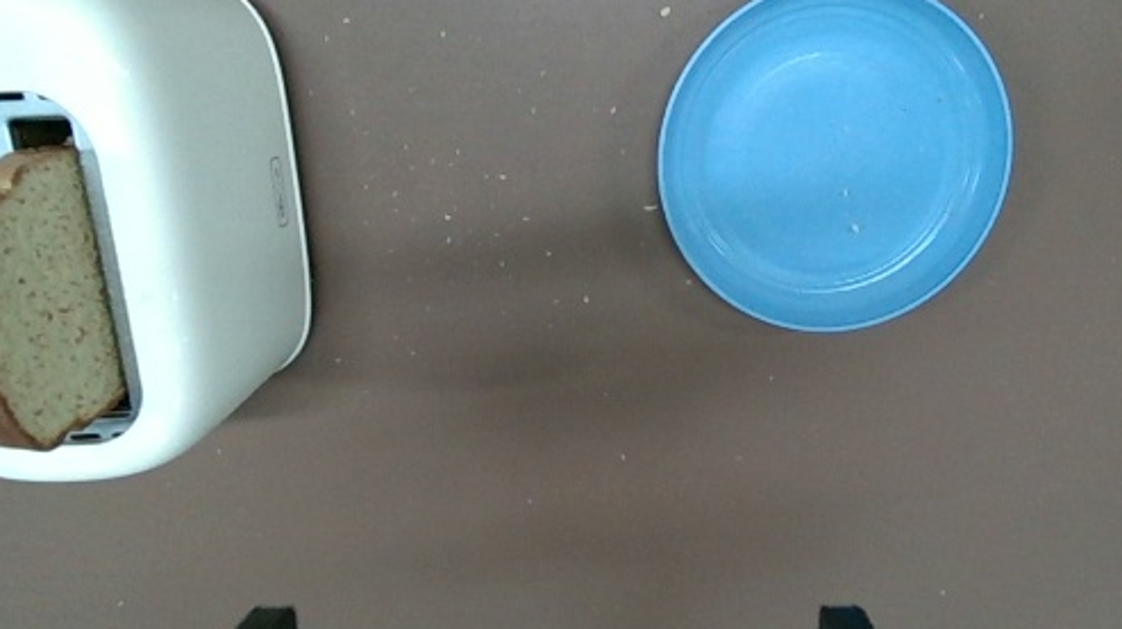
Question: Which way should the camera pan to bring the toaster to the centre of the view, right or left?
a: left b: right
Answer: a

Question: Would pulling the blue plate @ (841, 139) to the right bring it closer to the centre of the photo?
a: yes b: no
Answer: b

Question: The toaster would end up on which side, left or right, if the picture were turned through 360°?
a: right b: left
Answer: b

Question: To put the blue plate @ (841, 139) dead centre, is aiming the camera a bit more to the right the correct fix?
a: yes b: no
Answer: a

